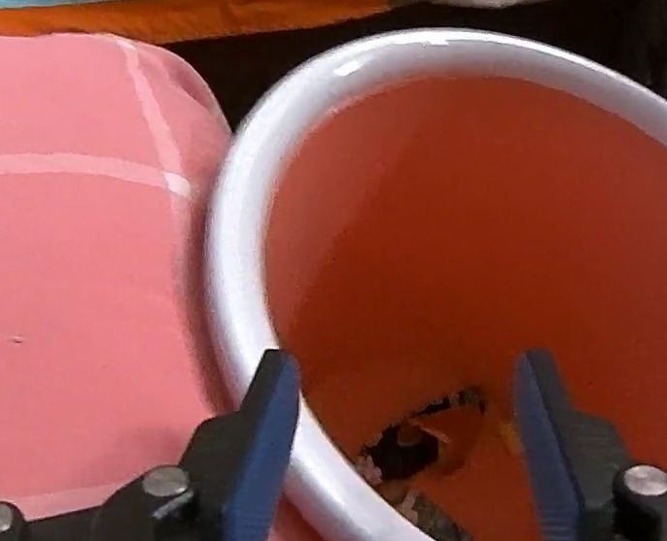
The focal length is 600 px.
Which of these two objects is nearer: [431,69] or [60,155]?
[60,155]

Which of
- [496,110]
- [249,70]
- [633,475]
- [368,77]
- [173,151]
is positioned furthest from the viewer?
[249,70]

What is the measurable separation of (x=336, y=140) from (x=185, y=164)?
0.07m

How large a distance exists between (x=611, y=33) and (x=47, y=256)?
2.275 ft

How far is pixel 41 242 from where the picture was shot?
14.7 centimetres

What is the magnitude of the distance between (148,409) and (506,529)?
0.36m

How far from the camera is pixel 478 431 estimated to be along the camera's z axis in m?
0.45

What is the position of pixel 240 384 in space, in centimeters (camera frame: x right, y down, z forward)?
(-2.4, 2.9, 14.7)

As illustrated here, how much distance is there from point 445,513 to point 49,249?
0.35m

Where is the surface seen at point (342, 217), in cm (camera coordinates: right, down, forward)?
(0.5, -2.7, 30.4)

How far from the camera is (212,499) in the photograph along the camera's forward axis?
0.263ft

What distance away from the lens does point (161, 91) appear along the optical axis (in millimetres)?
234

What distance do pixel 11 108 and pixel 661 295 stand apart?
12.90 inches

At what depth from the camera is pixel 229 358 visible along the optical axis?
0.497 feet

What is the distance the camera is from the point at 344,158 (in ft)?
0.87

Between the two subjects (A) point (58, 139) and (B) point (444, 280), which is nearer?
(A) point (58, 139)

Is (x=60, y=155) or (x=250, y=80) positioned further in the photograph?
(x=250, y=80)

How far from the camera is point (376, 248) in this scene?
347 millimetres

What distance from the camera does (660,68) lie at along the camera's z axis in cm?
61.4

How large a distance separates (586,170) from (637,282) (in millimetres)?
74

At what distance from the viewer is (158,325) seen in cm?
15.2

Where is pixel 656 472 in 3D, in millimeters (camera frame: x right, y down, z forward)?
(46, 31, 75)

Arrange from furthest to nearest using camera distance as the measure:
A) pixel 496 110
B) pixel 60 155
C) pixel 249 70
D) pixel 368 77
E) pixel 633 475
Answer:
pixel 249 70 > pixel 496 110 > pixel 368 77 > pixel 60 155 > pixel 633 475
